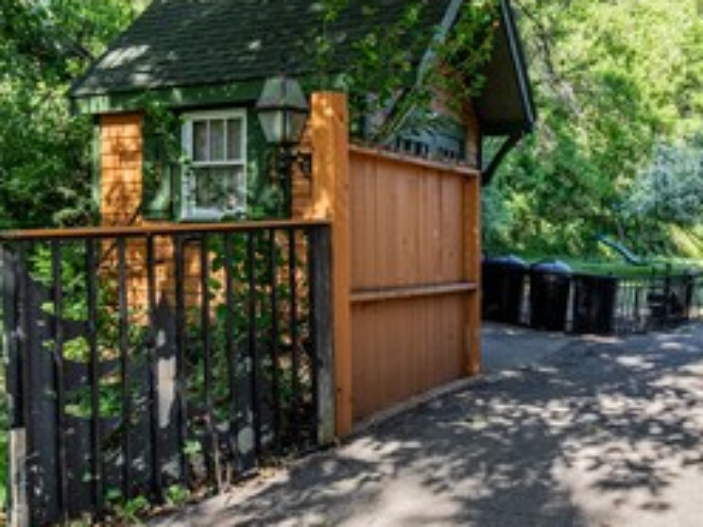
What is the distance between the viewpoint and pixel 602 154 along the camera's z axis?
70.1ft

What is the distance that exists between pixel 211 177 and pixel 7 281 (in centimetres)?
592

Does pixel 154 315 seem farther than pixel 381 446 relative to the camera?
No

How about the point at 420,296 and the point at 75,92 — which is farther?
the point at 75,92

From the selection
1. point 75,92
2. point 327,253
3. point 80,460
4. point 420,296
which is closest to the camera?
point 80,460

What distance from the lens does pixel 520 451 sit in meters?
5.01

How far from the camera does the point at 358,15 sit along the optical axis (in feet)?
26.3

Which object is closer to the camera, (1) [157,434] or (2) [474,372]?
(1) [157,434]

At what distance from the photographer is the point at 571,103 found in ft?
65.6

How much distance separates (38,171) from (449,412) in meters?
6.72

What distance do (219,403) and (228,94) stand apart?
5020 millimetres

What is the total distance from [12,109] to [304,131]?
238 inches

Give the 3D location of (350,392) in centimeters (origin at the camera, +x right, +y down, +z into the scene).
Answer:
(-1, 81, 530)

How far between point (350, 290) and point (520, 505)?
179cm

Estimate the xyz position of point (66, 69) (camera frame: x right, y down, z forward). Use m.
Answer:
(-4.19, -2.88, 12.09)

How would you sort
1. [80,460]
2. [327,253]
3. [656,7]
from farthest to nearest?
[656,7] > [327,253] > [80,460]

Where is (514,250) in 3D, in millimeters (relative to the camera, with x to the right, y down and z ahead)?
(3778, -331, 19067)

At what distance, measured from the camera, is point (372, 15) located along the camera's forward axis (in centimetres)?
788

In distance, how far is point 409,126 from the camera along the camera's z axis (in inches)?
298

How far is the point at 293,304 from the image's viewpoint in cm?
485

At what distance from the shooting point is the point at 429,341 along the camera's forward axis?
6697 millimetres

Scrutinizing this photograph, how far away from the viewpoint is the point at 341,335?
5.13 metres

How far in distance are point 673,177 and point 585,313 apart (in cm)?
877
